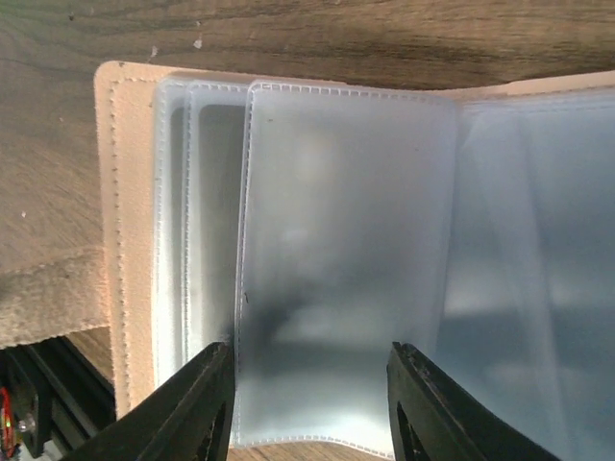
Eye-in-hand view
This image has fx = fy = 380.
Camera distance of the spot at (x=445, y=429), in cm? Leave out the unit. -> 6.1
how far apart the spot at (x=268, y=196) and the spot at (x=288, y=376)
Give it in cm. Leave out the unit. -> 4.7
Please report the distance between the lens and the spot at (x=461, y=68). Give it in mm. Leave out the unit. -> 96
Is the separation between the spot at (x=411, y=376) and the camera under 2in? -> nope
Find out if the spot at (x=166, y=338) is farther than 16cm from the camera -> nope
